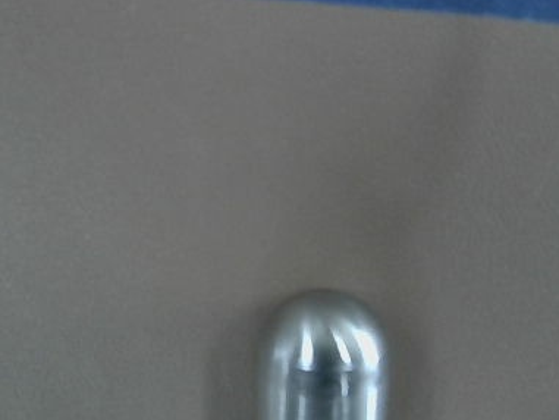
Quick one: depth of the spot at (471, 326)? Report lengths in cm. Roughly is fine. 14 centimetres
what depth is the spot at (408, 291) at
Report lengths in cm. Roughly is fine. 14 centimetres
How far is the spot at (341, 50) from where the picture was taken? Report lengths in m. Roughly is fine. 0.12 metres
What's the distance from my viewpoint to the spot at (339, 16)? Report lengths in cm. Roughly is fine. 12 centimetres
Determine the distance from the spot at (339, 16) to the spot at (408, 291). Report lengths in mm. 55 millimetres
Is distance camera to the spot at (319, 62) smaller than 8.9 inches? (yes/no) yes
